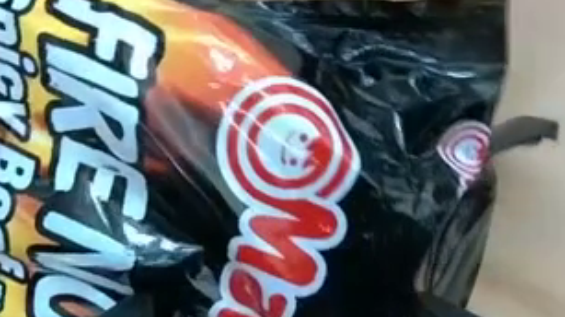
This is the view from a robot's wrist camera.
Query: For pixel 514,223 and pixel 227,124, which is farther from the camera? Return JSON.
Result: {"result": "pixel 514,223"}
Query: Guess how far pixel 466,13 is from the lens. Give it in cm. Return JSON.
Result: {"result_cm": 10.3}
Query: Distance from pixel 67,277 to pixel 359,277? Give it in cm. Return JSON.
Result: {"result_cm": 4.8}
Query: Estimate the camera's range to pixel 161,96. Give it in cm. Return JSON.
Result: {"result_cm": 9.4}
Query: Can you tell how far pixel 337,295 is from the camera? Give it in cm. Return JSON.
Result: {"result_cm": 9.3}
Query: Based on this photo, what's the distance between pixel 514,223 and pixel 337,295? Give it in cm. Return JSON.
Result: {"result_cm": 5.9}
Query: Give the depth of pixel 359,277 relative to the camera. Give it in cm. Return JSON.
Result: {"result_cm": 9.4}
